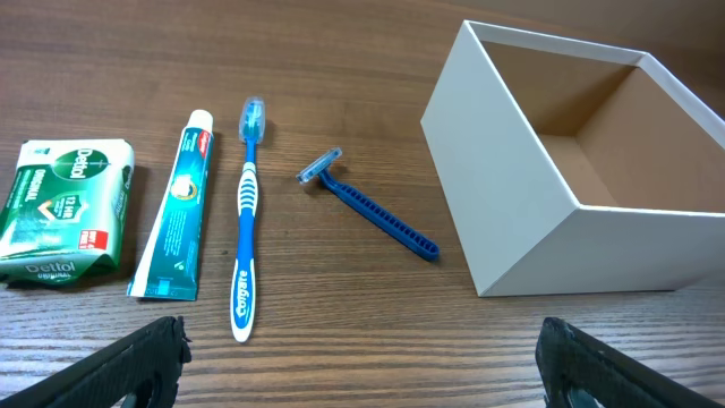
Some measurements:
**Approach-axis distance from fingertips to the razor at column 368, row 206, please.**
17.1cm.

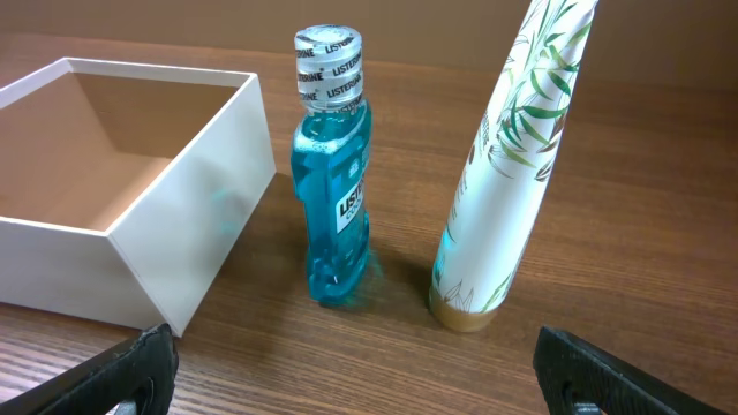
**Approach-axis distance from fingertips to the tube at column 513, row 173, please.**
8.9cm.

